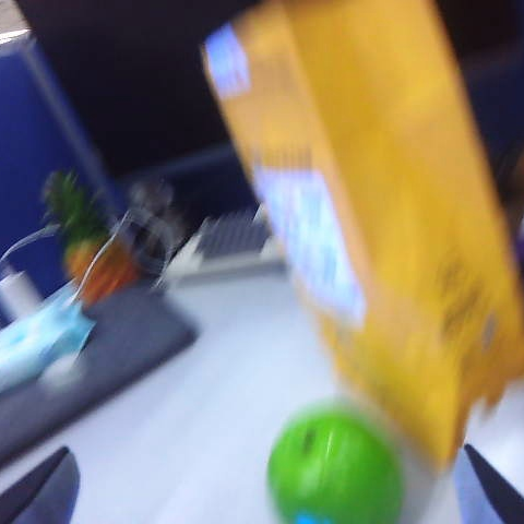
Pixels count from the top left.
The forward offset of the bag @ (395, 218) from the gripper's fingertips along the approach axis is 18.4 cm.
The sideways correction needed to align the end effector with the apple @ (334, 468) is 1.9 cm to the right.
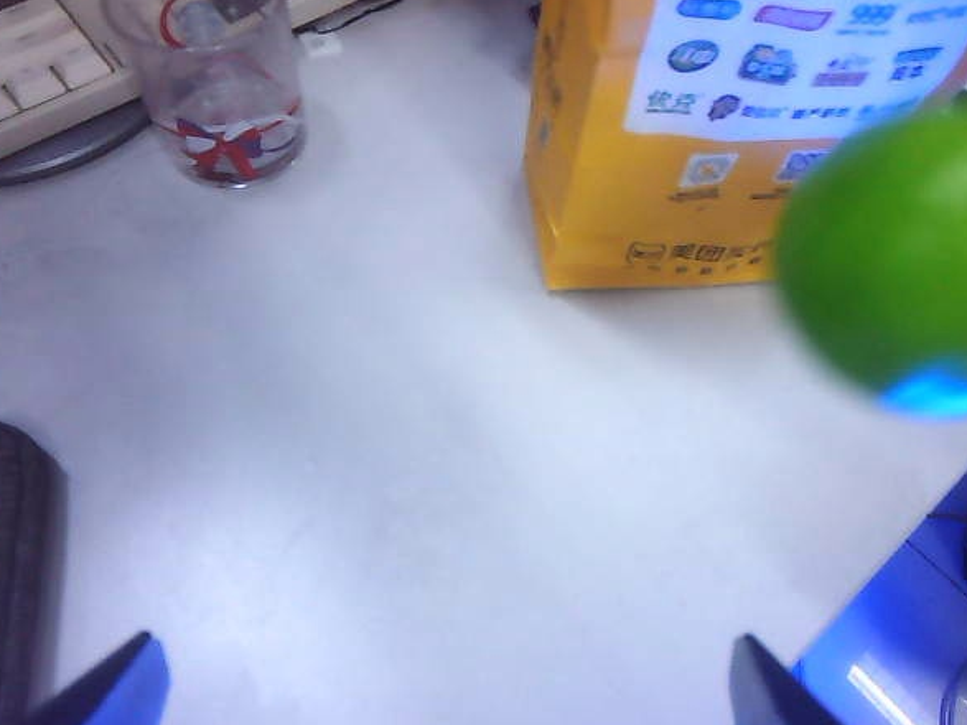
The forward offset of the yellow paper bag @ (752, 111) from the gripper's fingertips along the approach axis is 21.5 cm.
The sideways correction needed to align the end effector with the yellow paper bag @ (752, 111) is 9.2 cm to the right.
